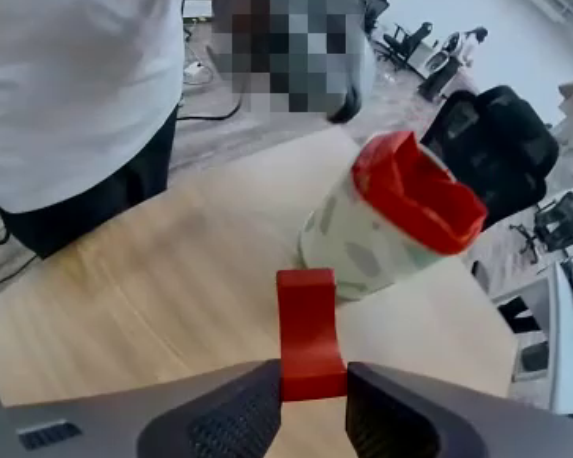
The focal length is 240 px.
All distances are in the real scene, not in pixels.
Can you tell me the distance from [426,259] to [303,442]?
279 mm

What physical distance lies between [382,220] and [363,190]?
1.37 inches

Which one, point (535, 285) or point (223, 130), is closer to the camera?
point (535, 285)

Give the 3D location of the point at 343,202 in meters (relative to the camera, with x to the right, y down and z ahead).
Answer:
(0.064, -0.030, 0.268)

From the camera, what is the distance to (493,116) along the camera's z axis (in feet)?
1.99

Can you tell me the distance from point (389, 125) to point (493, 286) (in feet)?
6.80

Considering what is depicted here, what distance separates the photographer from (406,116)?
288.2 cm

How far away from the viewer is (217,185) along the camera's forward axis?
399 millimetres

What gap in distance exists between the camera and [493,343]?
0.41 metres

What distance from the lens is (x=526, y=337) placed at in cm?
151.8

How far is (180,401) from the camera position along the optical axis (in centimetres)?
5.9

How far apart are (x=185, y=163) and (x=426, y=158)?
135.7cm

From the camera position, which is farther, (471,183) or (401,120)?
(401,120)

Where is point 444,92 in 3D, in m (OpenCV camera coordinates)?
(2.892, -2.669, 3.649)

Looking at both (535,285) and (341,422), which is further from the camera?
(535,285)

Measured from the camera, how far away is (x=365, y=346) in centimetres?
33.2

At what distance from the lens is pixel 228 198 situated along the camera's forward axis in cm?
39.3
